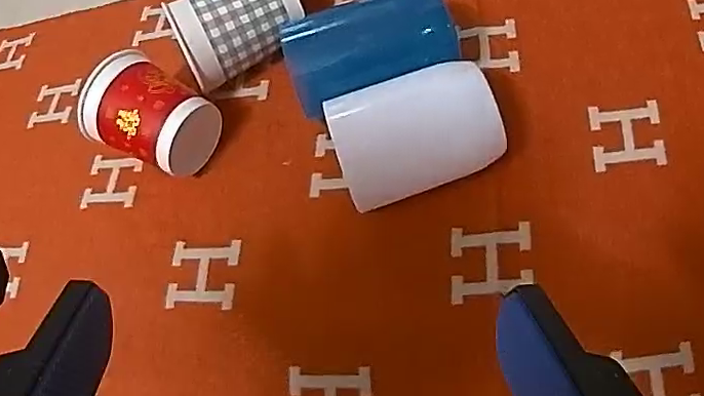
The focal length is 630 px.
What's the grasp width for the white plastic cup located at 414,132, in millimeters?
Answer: Around 65 millimeters, I'd say.
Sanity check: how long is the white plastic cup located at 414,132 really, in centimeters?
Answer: Estimated 9.3 centimeters.
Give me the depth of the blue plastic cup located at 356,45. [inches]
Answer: Somewhere near 14.6 inches.
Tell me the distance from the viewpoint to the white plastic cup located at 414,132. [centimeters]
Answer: Around 33.6 centimeters.
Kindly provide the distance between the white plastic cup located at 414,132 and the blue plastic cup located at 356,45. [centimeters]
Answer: About 6.8 centimeters, straight-line.
